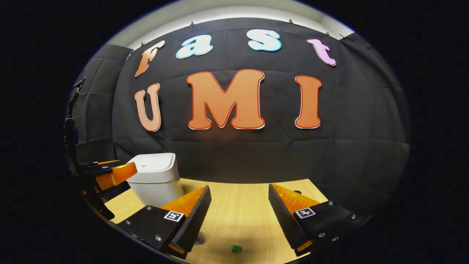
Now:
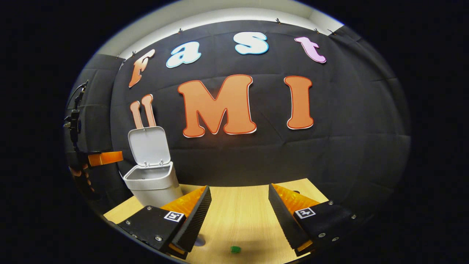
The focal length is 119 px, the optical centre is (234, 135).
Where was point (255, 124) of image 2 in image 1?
[263, 120]
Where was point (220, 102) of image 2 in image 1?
[229, 95]
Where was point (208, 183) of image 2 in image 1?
[211, 179]
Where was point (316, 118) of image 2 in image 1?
[323, 119]
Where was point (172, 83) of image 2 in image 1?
[180, 73]
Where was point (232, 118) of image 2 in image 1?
[241, 113]
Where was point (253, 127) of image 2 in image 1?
[261, 123]
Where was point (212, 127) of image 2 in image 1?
[219, 120]
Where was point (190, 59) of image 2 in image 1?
[201, 51]
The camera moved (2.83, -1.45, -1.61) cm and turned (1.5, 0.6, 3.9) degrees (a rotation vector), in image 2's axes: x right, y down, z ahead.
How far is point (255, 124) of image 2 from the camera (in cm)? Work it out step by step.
Same point in image 1: (263, 120)
Lens distortion: small
Without the rotation = (263, 120) rotated by (-1.5, -0.6, -3.9) degrees = (261, 121)
Disparity in x = 261 - 255 = 6 px, too small to triangulate
Depth by eye ≈ 59.7 cm
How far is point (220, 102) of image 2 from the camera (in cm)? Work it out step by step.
Same point in image 1: (229, 95)
Lens distortion: too large to triangulate
Depth by eye ≈ 56.4 cm
